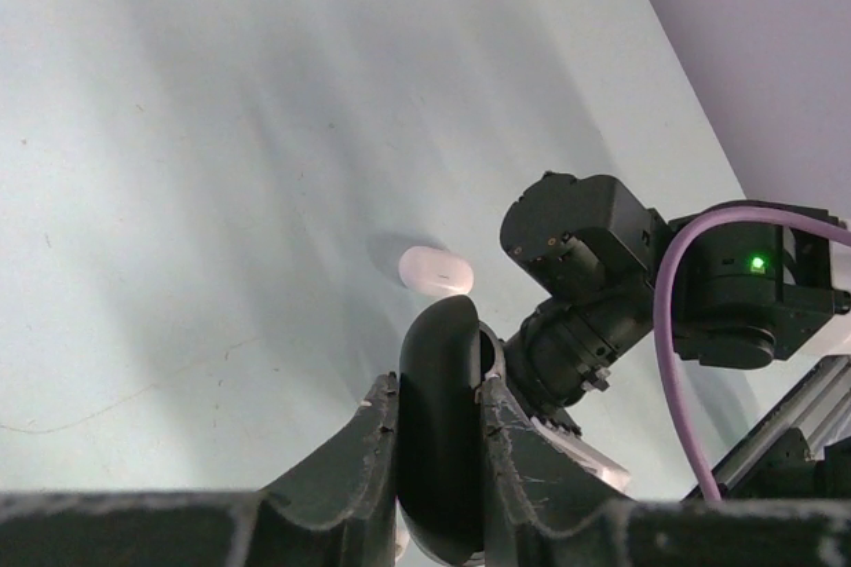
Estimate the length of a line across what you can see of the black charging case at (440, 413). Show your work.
Actual span: about 6.2 cm
Opposite edges: (440, 302), (440, 563)
Span in the image = 563 - 302 = 261 px
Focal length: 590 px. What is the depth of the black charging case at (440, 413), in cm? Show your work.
Distance from the camera = focal length * actual span / span in the image = 590 * 6.2 / 261 = 14.0 cm
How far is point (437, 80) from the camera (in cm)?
57.7
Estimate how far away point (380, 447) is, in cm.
9.9
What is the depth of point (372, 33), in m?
0.550
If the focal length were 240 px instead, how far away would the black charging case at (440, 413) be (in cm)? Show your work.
Distance from the camera = focal length * actual span / span in the image = 240 * 6.2 / 261 = 5.7 cm
